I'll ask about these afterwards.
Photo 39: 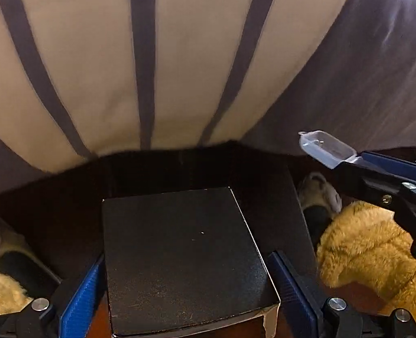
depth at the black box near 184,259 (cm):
10.0
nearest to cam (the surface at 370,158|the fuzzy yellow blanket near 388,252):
surface at 370,158
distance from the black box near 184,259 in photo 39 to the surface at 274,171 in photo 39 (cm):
19.2
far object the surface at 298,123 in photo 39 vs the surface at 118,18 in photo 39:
surface at 298,123 in photo 39
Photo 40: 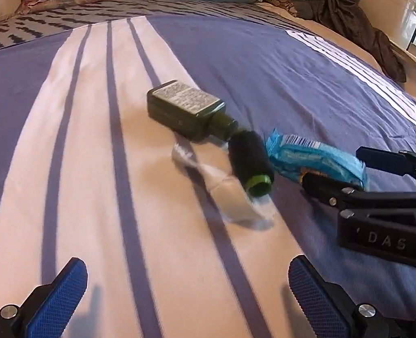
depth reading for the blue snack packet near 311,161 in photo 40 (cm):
18.4
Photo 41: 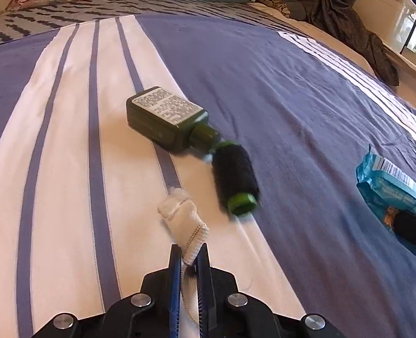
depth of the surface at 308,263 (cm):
14.4
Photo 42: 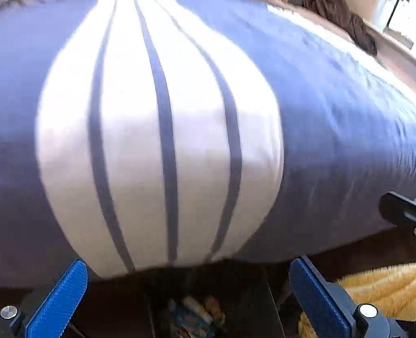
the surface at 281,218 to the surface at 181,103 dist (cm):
16.1
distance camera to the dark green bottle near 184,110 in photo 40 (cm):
19.4
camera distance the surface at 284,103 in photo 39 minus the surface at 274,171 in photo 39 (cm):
-8.9
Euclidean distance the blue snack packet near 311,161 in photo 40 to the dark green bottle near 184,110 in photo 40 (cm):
10.6
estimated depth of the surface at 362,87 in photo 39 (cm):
16.1
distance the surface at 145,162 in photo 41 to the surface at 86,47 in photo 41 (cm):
32.3
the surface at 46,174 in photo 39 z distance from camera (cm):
18.6
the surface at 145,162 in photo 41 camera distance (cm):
18.5
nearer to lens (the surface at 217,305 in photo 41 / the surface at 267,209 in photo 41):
surface at 217,305 in photo 41
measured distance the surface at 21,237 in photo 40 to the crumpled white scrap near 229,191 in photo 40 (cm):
13.9
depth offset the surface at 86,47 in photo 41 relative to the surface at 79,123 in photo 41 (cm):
15.5
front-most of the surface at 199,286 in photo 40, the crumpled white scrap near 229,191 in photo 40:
surface at 199,286 in photo 40
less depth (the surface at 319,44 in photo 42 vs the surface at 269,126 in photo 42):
surface at 269,126 in photo 42
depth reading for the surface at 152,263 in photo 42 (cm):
27.8
